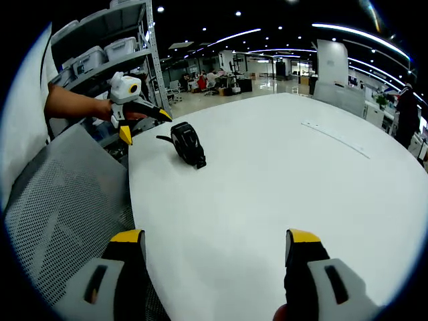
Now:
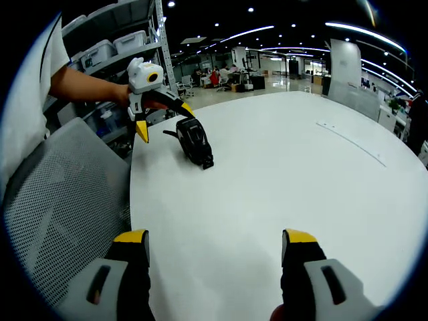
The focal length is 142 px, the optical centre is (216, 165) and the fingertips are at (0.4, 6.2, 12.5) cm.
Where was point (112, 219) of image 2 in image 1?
[114, 219]
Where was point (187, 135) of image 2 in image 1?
[182, 138]
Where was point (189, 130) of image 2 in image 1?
[183, 134]
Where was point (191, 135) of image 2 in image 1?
[185, 138]
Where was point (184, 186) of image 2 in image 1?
[180, 188]
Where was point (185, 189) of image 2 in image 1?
[182, 188]
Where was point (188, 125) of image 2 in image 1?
[182, 129]
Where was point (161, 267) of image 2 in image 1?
[160, 266]
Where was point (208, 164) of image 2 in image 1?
[201, 164]
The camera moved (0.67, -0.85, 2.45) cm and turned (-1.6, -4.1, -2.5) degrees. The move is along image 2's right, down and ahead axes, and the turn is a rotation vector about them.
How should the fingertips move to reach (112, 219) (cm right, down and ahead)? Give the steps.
Same point in image 1: (114, 219)
Lens distortion: large, but it has little effect on this depth
Corrected for the turn = (114, 219) rotated by (1.6, 4.1, 2.5) degrees = (128, 208)
Shift in x = 128 - 112 = 16 px
Pixels from centre = 128 - 216 = -88 px
Depth = (focal length * move right - pixels from centre * move ahead) / shift = (142 * 0.67 - (-88) * 2.45) / 16 = (95.14 - (-215.6)) / 16 = 310.74 / 16 = 19.4 cm
Right of the camera: about -19.0 cm
Down from the camera: about 9.8 cm
Offset = (right, down, depth) - fingertips = (-19.0, 9.8, 19.4) - (0.4, 6.2, 12.5) = (-19.4, 3.6, 6.9) cm
Would the fingertips close on that exact spot? no
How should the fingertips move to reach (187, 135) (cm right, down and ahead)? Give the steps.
Same point in image 1: (182, 138)
Lens distortion: small
Corrected for the turn = (182, 138) rotated by (1.6, 4.1, 2.5) degrees = (194, 133)
Shift in x = 194 - 187 = 7 px, too small to triangulate
Depth: about 25.5 cm
Right of the camera: about -5.4 cm
Down from the camera: about -5.6 cm
Offset = (right, down, depth) - fingertips = (-5.4, -5.6, 25.5) - (0.4, 6.2, 12.5) = (-5.8, -11.8, 13.0) cm
Would the fingertips close on that exact spot? no
